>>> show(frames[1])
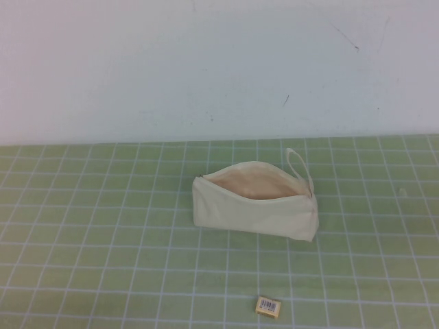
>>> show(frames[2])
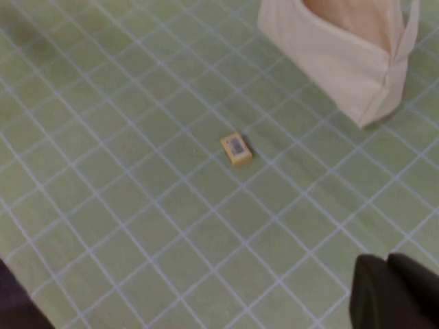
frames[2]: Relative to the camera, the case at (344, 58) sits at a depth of sixteen inches.
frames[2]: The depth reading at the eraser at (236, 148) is eighteen inches.
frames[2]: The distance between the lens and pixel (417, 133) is eighteen inches.
